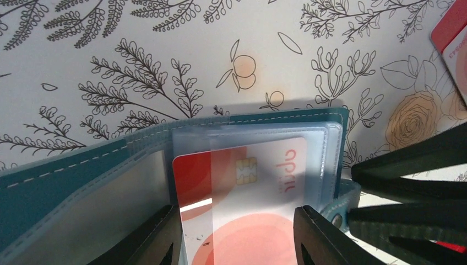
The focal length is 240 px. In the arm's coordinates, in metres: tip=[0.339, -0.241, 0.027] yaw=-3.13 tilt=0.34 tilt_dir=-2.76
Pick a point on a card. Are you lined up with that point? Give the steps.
Card: at (240, 183)
Going straight down, the gripper lands at: (236, 213)
Gap right in the image ≈ 0.002 m
Gap up in the image ≈ 0.014 m
Image right, in the arm's axes = (cos(yaw), sin(yaw)) = (cos(-3.13), sin(-3.13)) = (-1.000, -0.012)
Image up, in the arm's axes = (-sin(yaw), cos(yaw)) = (0.012, -1.000)
Move = gap right × image right + gap up × image up = 0.002 × (-1.000, -0.012) + 0.014 × (0.012, -1.000) = (-0.002, -0.014) m
Target = tip + move = (0.339, -0.241) + (-0.002, -0.014) = (0.337, -0.255) m
Distance to move = √((-0.002)² + (-0.014)²) = 0.014 m
Lined up (within 0.02 m)? 0.014 < 0.02, so yes
